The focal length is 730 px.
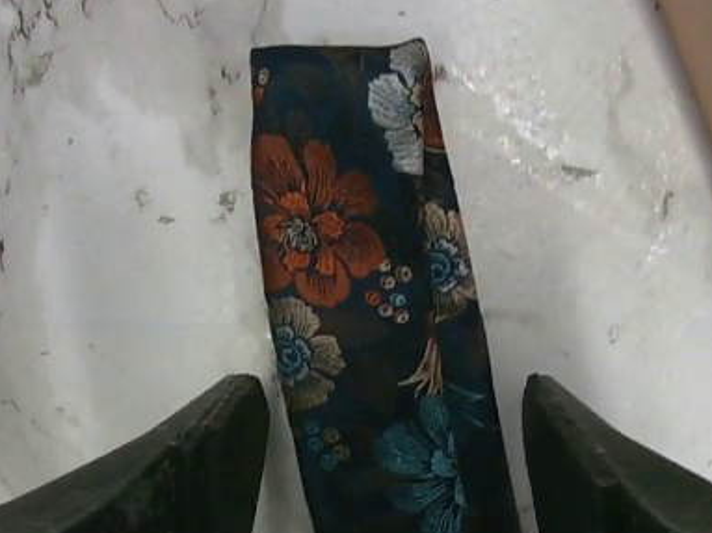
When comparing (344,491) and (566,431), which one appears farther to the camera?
(344,491)

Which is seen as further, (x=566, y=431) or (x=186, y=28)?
(x=186, y=28)

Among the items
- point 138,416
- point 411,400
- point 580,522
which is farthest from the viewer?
point 138,416

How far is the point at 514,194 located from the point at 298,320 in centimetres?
5.3

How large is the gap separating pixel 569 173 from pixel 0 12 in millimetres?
134

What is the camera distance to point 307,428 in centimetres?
13.7

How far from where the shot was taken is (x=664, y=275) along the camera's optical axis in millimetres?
145

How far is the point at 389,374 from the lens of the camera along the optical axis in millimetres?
136

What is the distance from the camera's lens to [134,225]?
6.57 inches

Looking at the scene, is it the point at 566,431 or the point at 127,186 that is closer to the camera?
the point at 566,431

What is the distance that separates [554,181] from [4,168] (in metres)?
0.124

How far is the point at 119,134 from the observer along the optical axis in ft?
0.554

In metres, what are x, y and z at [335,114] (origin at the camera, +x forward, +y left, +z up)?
(0.137, 0.003, 0.028)

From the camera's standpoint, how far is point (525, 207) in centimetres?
15.1

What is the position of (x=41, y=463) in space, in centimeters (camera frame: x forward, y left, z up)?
(16.8, 7.1, -4.5)

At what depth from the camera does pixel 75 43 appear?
0.172 m

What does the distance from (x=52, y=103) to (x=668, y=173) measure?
136 mm

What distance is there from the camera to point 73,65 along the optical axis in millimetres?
172

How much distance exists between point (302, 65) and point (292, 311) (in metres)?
0.045

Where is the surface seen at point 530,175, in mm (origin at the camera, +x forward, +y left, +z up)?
(151, -37, 19)

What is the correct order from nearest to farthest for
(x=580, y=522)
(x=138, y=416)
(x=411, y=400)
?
(x=580, y=522) → (x=411, y=400) → (x=138, y=416)

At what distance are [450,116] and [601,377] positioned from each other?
6.3cm

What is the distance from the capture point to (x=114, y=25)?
170mm
